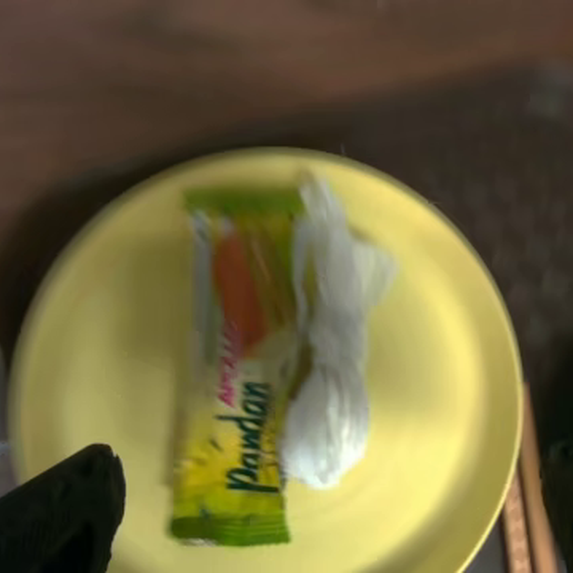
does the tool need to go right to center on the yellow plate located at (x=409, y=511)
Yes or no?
Yes
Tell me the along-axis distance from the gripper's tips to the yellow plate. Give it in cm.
7 cm
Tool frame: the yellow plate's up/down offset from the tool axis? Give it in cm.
Down by 9 cm
